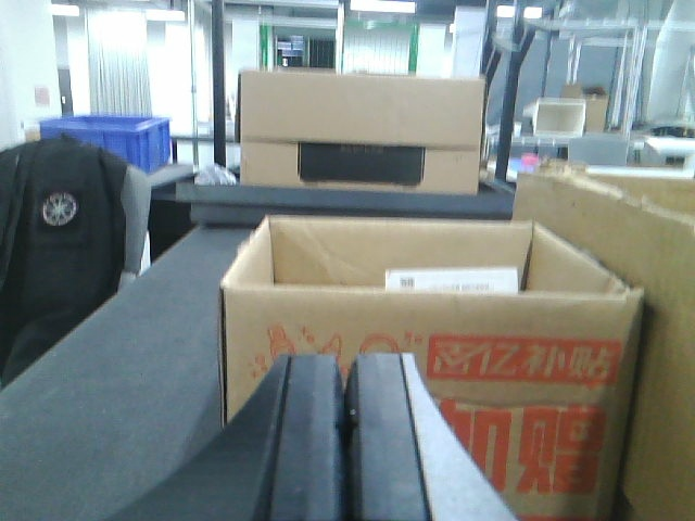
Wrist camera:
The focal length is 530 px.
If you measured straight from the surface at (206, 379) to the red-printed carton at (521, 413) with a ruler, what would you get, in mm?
about 305 mm

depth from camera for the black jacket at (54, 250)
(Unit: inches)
about 44.2 in

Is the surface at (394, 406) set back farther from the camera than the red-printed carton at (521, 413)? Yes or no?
no

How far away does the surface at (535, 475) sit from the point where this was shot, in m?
about 0.271 m

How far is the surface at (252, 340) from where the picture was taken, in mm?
about 267 mm

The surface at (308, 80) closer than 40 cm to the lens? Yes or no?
no

